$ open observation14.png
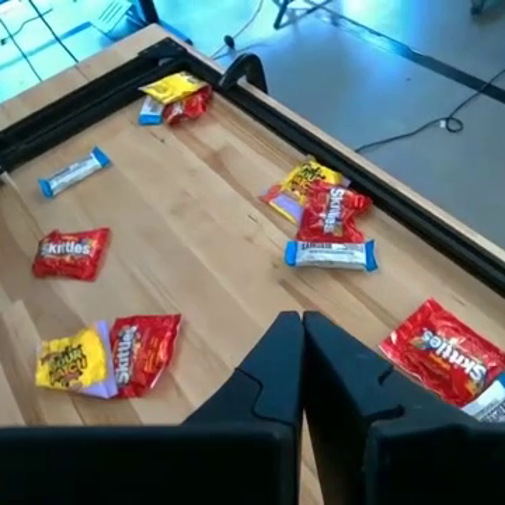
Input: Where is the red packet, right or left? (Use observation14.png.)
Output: left
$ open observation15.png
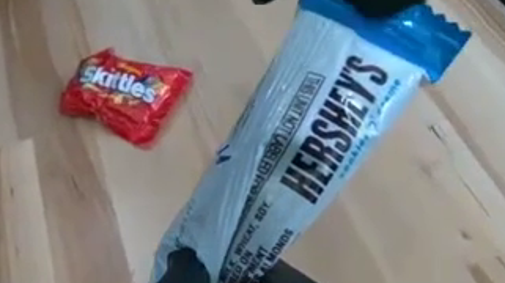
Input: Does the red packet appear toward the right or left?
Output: left
